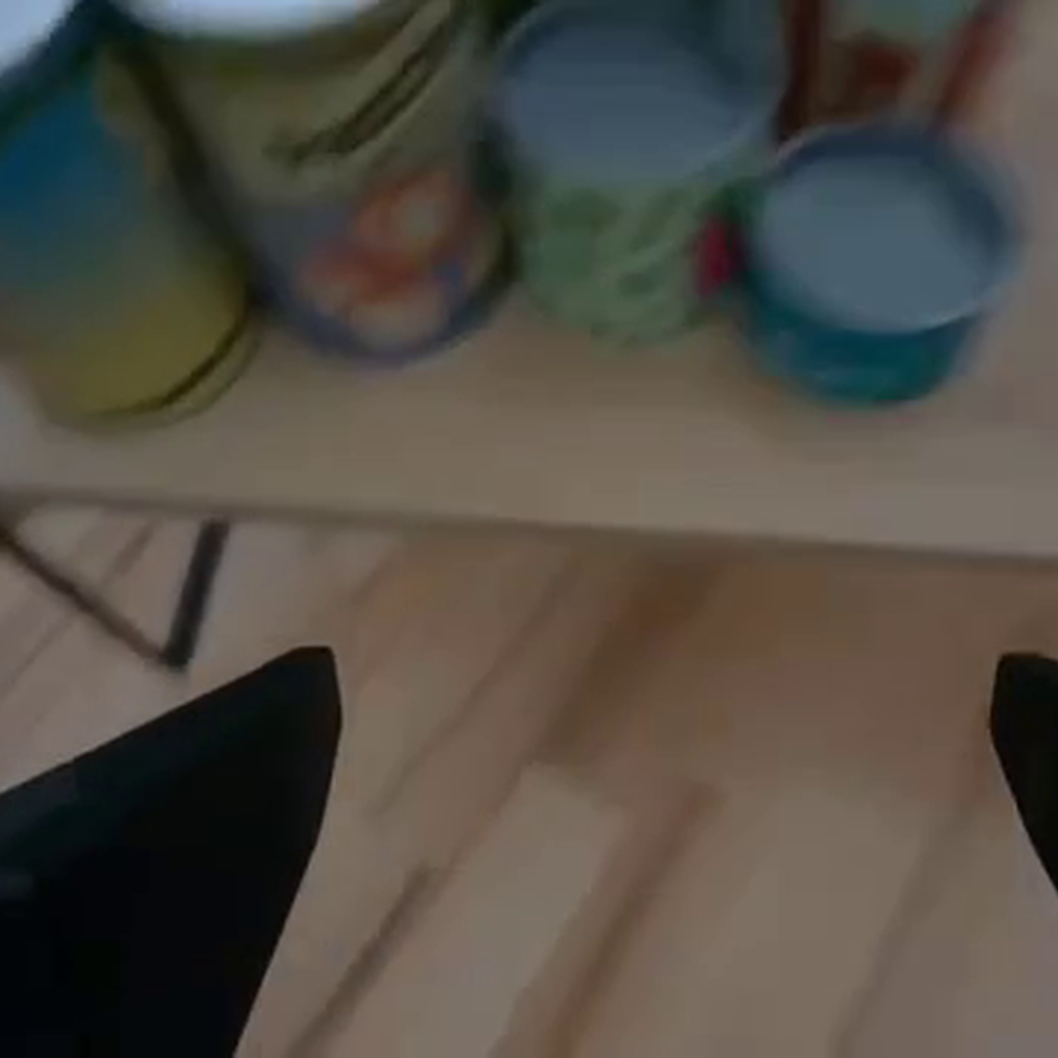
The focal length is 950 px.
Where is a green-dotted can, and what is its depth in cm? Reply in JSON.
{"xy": [633, 104], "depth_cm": 21.6}
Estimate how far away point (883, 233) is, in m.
0.229
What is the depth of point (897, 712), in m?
0.356
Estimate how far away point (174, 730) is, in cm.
8.0
